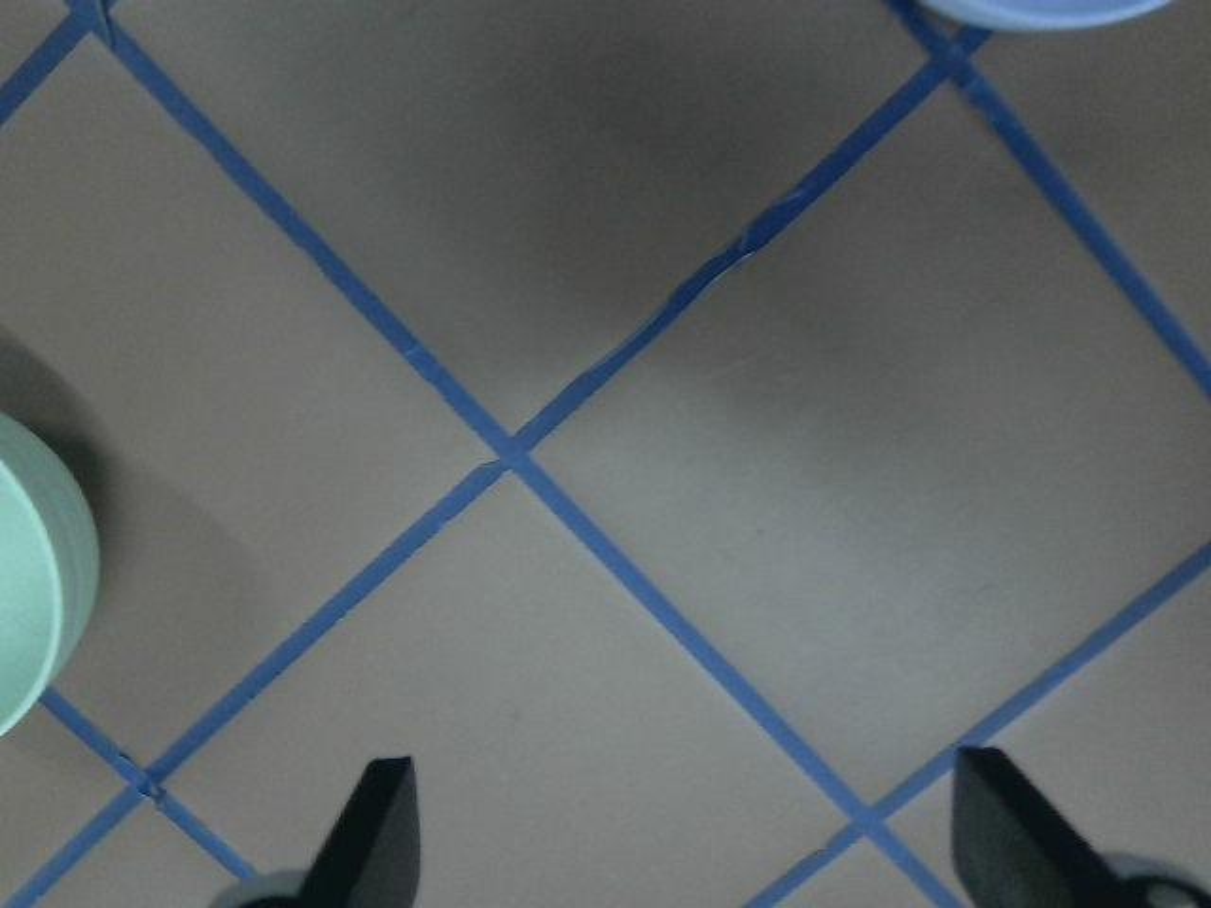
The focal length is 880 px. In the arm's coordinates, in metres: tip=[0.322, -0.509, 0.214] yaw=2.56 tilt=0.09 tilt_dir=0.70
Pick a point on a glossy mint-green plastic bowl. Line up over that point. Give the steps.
Glossy mint-green plastic bowl: at (48, 534)
Where the gripper would land: (653, 496)
Gap right in the image ≈ -0.210 m
Gap up in the image ≈ 0.006 m (as if seen from straight overhead; perspective puts the point's pixel below the landing spot)
Image right, in the arm's axes = (cos(yaw), sin(yaw)) = (cos(2.56), sin(2.56)) = (-0.836, 0.549)
Image up, in the arm's axes = (-sin(yaw), cos(yaw)) = (-0.549, -0.836)
Move = gap right × image right + gap up × image up = -0.210 × (-0.836, 0.549) + 0.006 × (-0.549, -0.836) = (0.172, -0.120) m
Target = tip + move = (0.322, -0.509) + (0.172, -0.120) = (0.494, -0.629) m
Distance to move = √(0.172² + (-0.120)²) = 0.210 m
Lined up before moving (within 0.02 m)? 0.210 ≥ 0.02, so no
